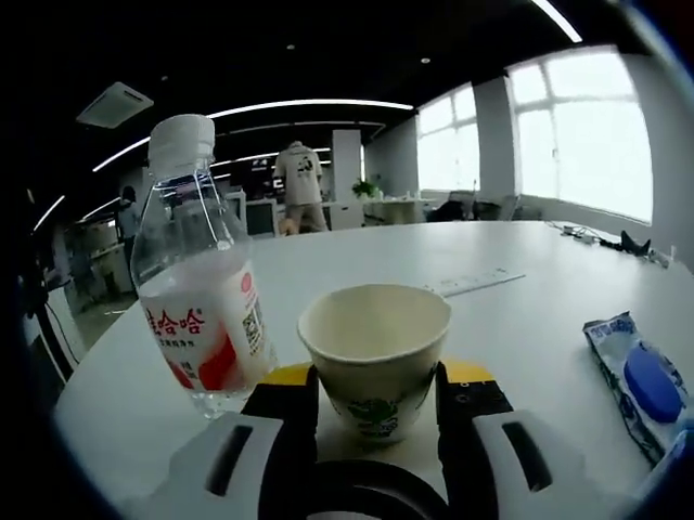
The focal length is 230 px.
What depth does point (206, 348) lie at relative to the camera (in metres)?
0.066

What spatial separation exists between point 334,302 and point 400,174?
516.9cm

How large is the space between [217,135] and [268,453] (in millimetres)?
5814

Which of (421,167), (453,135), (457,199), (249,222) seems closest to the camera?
(249,222)

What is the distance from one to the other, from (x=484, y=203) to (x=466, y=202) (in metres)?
0.212

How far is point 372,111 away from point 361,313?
17.845 feet

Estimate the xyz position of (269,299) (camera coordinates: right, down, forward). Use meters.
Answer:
(-0.140, 0.045, 0.300)

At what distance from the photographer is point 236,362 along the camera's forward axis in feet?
0.244

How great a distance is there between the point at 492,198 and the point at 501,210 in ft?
3.468

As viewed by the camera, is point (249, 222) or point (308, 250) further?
point (249, 222)

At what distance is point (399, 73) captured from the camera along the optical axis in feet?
8.755

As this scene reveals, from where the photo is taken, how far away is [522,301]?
25.8 cm

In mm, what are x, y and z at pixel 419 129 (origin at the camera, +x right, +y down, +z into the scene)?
(982, -2729, 3881)

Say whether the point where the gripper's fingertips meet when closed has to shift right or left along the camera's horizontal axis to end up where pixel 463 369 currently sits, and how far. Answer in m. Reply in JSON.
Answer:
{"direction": "right", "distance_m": 0.044}

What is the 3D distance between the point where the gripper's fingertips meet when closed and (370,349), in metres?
0.014

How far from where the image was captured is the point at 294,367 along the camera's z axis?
0.097m

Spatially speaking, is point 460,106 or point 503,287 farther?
point 460,106

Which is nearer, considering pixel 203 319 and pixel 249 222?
pixel 203 319

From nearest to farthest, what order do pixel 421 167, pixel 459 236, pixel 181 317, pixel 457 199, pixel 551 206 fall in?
pixel 181 317
pixel 459 236
pixel 551 206
pixel 457 199
pixel 421 167

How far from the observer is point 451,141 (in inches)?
124.69

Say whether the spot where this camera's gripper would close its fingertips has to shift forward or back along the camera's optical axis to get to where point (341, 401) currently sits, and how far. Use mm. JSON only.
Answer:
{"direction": "back", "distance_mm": 30}

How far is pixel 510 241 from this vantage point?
1.963 ft

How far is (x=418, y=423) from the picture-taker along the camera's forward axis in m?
0.120

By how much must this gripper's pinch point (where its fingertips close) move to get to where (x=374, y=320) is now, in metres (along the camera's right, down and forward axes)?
(0.006, -0.019, 0.013)

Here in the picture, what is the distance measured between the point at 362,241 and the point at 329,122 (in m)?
5.038

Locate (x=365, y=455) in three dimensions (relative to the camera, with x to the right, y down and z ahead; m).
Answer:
(-0.002, 0.108, 0.099)

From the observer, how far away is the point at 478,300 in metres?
0.275
